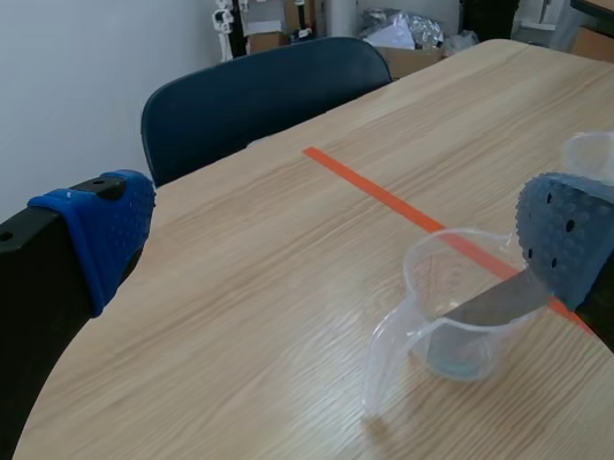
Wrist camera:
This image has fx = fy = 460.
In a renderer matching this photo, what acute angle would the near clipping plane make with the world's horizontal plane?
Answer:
48°
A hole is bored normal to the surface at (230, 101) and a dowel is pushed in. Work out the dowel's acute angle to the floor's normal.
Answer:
52°
